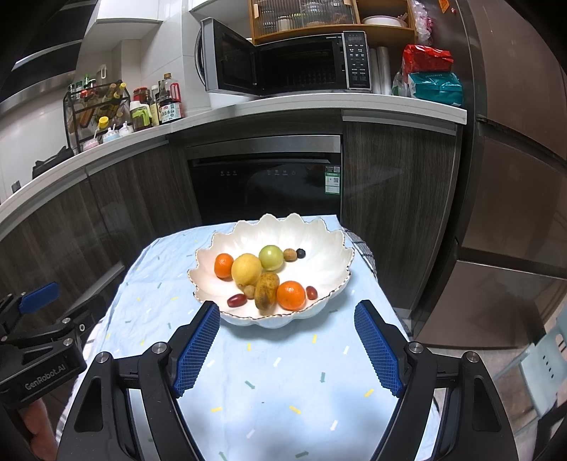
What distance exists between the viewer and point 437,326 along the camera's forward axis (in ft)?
1.910

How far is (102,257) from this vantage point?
20.21 inches

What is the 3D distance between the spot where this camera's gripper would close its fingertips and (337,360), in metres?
0.186

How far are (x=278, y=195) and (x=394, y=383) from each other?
0.668 m

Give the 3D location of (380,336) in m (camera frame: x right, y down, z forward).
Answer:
(0.040, 0.039, 0.081)

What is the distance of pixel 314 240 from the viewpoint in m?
0.440

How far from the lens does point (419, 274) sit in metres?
0.645

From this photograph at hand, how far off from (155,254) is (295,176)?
1.494 ft

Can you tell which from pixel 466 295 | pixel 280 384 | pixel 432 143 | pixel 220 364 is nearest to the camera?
pixel 280 384

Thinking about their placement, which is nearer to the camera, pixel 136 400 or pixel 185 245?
pixel 136 400

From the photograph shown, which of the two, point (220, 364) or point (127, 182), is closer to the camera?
point (220, 364)

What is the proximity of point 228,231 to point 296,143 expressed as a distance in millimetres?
310

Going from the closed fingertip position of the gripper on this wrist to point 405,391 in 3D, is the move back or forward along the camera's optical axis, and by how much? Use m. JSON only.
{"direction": "back", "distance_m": 0.078}

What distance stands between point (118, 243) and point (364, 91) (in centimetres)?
96.7

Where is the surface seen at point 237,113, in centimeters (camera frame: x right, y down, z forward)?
(-14.5, -38.3, 54.4)

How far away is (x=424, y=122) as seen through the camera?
15.74 inches

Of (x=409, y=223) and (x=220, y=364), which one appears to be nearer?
(x=220, y=364)

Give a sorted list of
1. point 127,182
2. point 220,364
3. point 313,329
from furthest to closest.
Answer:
point 127,182
point 313,329
point 220,364

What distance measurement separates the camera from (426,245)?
0.580m

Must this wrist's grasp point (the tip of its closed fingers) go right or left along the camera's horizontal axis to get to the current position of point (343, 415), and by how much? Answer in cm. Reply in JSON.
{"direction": "right", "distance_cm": 6.4}

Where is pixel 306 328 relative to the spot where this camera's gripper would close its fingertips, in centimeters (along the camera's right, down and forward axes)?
(2.8, 8.8, 17.9)

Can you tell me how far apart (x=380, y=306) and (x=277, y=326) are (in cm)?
16.7

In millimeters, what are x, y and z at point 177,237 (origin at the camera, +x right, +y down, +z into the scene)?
(-312, -19, 565)

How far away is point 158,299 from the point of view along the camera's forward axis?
374 mm

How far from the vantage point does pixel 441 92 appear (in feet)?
1.069

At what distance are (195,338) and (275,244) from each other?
392 millimetres

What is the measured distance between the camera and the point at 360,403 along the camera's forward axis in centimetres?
19.8
